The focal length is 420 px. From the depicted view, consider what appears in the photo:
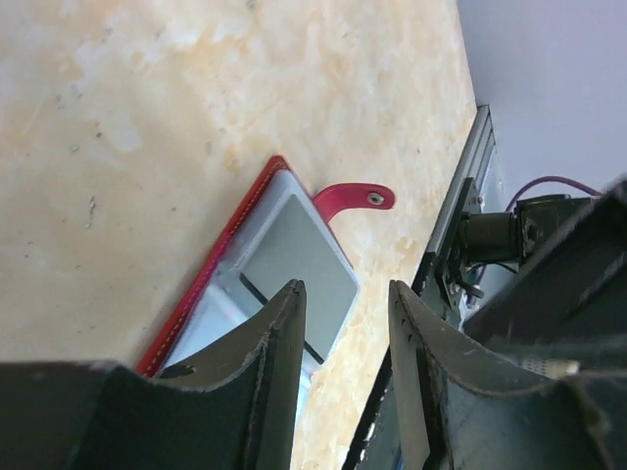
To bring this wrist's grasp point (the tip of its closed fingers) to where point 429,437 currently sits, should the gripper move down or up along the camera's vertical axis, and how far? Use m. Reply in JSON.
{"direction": "down", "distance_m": 0.017}

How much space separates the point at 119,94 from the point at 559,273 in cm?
18.2

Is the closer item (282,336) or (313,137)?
(282,336)

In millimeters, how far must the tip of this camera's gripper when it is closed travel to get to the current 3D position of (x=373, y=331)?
192

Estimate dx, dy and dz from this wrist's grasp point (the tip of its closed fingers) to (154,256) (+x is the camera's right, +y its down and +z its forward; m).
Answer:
(-0.074, -0.011, 0.023)

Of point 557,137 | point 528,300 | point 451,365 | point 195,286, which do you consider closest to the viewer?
point 451,365

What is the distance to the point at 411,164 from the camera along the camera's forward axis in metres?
0.408

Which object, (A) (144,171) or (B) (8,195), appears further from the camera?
(A) (144,171)

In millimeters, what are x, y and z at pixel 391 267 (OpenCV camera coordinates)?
(67, 28, 359)

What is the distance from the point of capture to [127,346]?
6.34 inches

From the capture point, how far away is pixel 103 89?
6.18 inches

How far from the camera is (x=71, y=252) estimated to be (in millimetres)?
146

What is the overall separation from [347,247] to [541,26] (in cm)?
54.9

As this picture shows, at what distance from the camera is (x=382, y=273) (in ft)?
1.134

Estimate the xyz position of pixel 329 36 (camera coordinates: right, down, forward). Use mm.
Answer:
(11, -135, 288)

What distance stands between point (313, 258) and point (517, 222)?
32.9 centimetres

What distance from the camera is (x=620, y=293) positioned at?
0.145 metres

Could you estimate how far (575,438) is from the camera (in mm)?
34

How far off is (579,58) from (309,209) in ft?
2.010

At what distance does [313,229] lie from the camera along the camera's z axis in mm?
231

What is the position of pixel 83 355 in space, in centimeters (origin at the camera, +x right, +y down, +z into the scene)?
(-7.7, 4.1, 14.8)

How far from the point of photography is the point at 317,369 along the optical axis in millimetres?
241

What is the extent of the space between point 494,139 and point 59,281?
0.752 m

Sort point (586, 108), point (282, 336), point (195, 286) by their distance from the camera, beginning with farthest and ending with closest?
point (586, 108)
point (195, 286)
point (282, 336)

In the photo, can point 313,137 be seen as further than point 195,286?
Yes

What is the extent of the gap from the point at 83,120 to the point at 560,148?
0.759 meters

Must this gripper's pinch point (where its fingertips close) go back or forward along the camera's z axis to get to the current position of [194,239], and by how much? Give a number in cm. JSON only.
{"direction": "forward", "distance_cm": 4.0}
